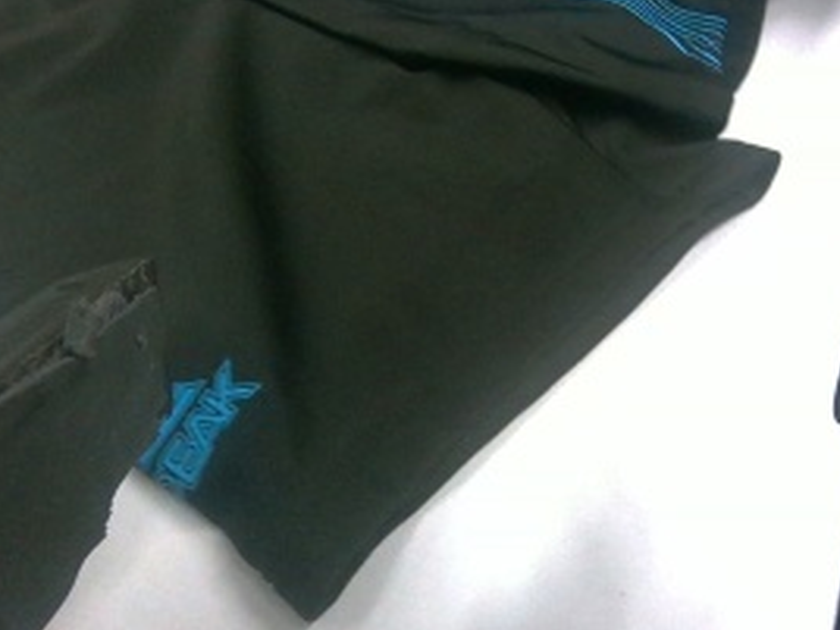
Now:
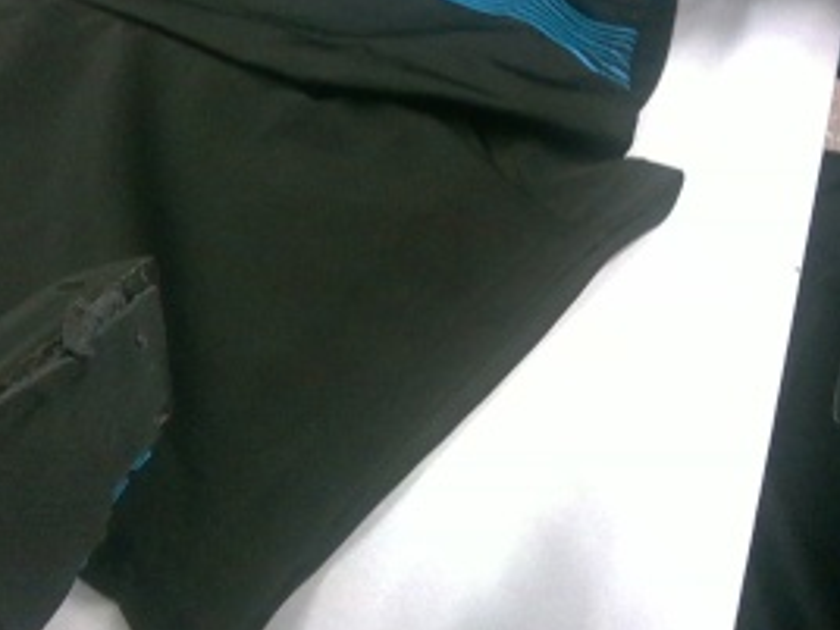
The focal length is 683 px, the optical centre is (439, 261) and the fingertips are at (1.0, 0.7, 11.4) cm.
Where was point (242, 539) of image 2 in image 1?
[347, 475]
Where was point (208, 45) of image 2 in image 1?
[304, 17]
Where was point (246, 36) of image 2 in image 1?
[340, 9]
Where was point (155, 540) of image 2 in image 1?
[263, 470]
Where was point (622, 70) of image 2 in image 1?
[713, 55]
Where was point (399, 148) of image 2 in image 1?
[491, 120]
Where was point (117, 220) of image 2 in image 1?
[216, 176]
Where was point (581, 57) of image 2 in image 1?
[673, 41]
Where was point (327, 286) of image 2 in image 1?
[421, 247]
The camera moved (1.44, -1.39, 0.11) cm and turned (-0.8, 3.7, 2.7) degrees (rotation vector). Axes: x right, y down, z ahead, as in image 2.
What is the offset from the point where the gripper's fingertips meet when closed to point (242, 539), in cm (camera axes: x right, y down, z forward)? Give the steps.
In image 1: (347, 475)
Lens distortion: small
Without the rotation = (347, 475) rotated by (0.8, -3.7, -2.7) degrees = (312, 472)
Disparity in x = 312 - 242 = 70 px
Pixels from centre = 312 - 439 = -127 px
Depth = (focal length × move right - pixels from centre × move ahead) / disparity = (683 × 1.44 - (-127) × 0.11) / 70 = (983.52 - (-13.97)) / 70 = 997.49 / 70 = 14.2 cm
Right of the camera = (x - centre x) × depth / focal length = (242 - 439) × 14.2 / 683 = -4.1 cm
Down from the camera = (y - centre y) × depth / focal length = (539 - 261) × 14.2 / 683 = 5.8 cm
Offset = (right, down, depth) - fingertips = (-4.1, 5.8, 14.2) - (1.0, 0.7, 11.4) = (-5.1, 5.1, 2.8) cm
Between the fingers? no
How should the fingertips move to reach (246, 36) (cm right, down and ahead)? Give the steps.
In image 1: (340, 9)
Lens distortion: small
Without the rotation = (340, 9) rotated by (0.8, -3.7, -2.7) degrees = (282, 1)
Disparity in x = 282 - 246 = 36 px
Pixels from centre = 282 - 439 = -157 px
Depth = (focal length × move right - pixels from centre × move ahead) / disparity = (683 × 1.44 - (-157) × 0.11) / 36 = (983.52 - (-17.27)) / 36 = 1000.79 / 36 = 27.8 cm
Right of the camera = (x - centre x) × depth / focal length = (246 - 439) × 27.8 / 683 = -7.9 cm
Down from the camera = (y - centre y) × depth / focal length = (36 - 261) × 27.8 / 683 = -9.2 cm
Offset = (right, down, depth) - fingertips = (-7.9, -9.2, 27.8) - (1.0, 0.7, 11.4) = (-8.9, -9.9, 16.4) cm
Between the fingers? no
